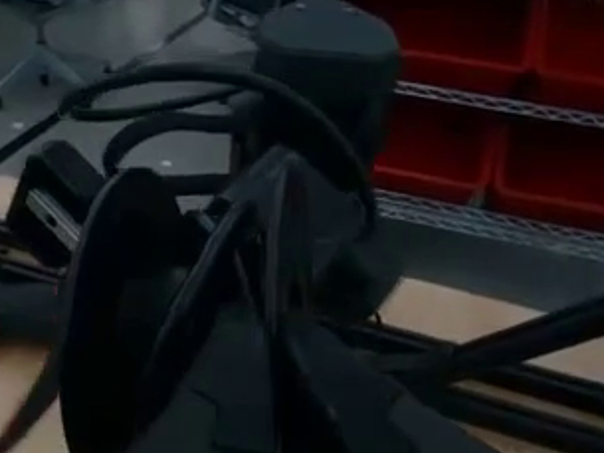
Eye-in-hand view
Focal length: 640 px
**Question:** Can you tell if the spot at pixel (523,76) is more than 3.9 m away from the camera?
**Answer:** no

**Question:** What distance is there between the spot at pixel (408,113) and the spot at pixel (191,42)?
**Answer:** Around 1.94 m.

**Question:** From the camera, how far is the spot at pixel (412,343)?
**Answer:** It's 0.59 m away.

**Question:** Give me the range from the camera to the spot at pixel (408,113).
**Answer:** Around 1.93 m.

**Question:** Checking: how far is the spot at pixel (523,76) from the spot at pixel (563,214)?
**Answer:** My estimate is 0.40 m.

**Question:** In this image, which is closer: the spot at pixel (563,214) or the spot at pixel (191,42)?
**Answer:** The spot at pixel (563,214) sits closer.

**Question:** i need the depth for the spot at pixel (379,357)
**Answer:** 0.58 m or so.

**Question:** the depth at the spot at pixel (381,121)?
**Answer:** I'd estimate 0.29 m.

